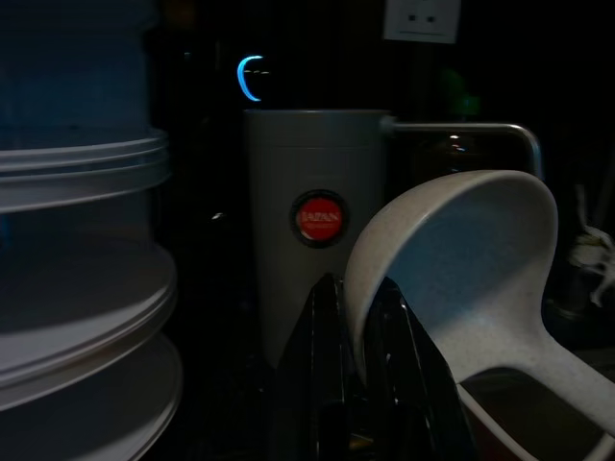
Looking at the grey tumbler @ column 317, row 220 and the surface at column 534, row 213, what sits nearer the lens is the surface at column 534, row 213.
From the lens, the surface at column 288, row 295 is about 33.9 centimetres away.
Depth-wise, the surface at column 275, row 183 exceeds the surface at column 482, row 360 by 17.7 centimetres.
